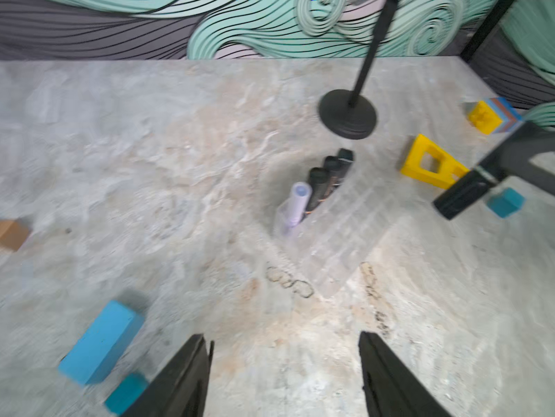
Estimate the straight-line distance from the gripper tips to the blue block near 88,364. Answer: The blue block near 88,364 is 200 mm away.
